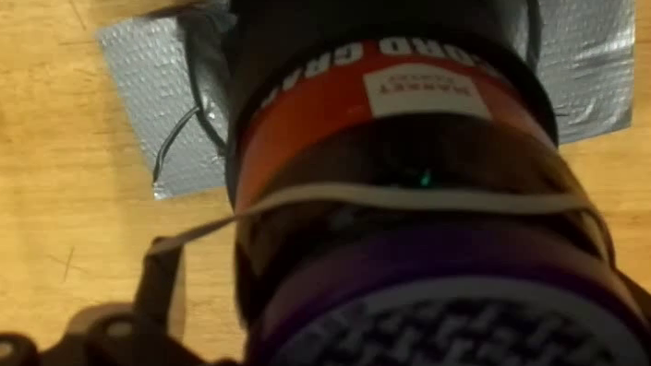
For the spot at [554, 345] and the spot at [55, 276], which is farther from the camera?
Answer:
The spot at [55, 276].
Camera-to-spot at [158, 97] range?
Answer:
22.7 centimeters.
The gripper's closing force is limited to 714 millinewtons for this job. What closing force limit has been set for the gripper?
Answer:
The closing force limit is 714 millinewtons.
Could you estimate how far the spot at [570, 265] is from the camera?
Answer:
10.2 centimeters.
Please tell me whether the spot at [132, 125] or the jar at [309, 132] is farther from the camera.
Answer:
The spot at [132, 125].
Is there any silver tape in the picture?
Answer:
Yes, there is.
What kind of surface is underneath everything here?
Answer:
It looks like a light, yellowish wooden surface with some scratches.
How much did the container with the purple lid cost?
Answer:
The photo can't tell me that.
